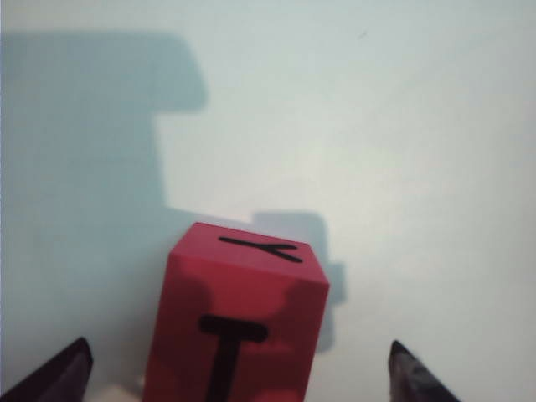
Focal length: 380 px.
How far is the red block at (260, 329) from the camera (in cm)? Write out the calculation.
Physical span ≈ 4.5 cm
Opposite edges: (159, 309), (316, 340)
Span in pixels = √((316 − 159)² + (340 − 309)²) = 160 px
Distance from the camera = focal length × physical span ÷ span in pixels = 380 × 4.5 ÷ 160 = 10.7 cm
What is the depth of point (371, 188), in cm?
16.3
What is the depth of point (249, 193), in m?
0.162
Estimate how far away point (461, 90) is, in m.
0.159
